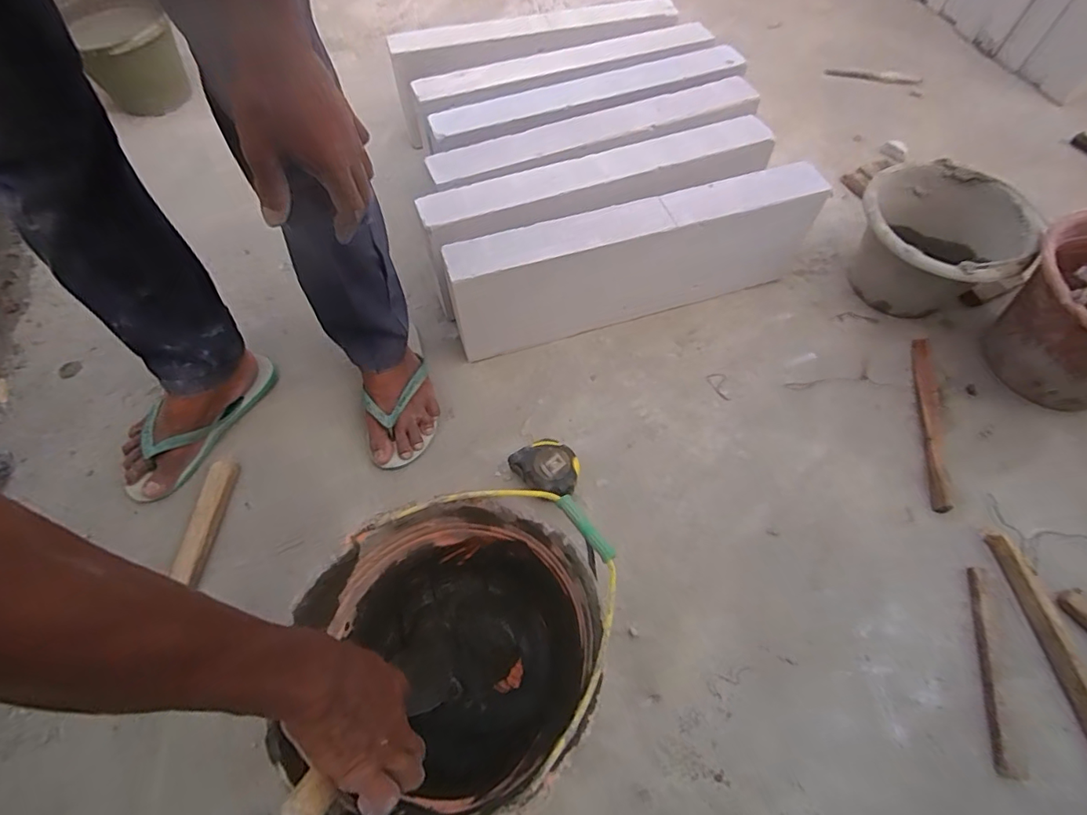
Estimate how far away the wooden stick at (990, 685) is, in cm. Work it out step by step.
Endpoints: (972, 567), (1005, 777)
Physical size ~ 25.8 cm
Size in pixels = sqrt((1005 - 972)**2 + (777 - 567)**2) = 213 px
Focal length ~ 530 px
Distance = focal length * physical size / size in pixels = 530 * 25.8 / 213 = 64.2 cm
